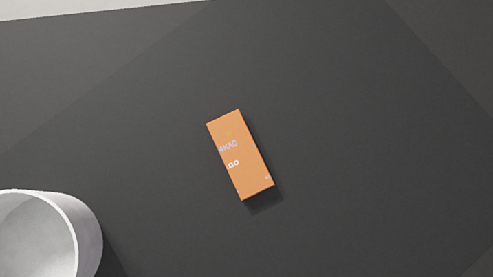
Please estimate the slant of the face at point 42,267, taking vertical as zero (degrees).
90

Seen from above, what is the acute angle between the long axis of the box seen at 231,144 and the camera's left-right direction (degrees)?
65

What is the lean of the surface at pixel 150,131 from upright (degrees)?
90

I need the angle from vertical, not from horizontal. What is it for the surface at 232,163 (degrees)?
90

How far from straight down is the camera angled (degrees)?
6

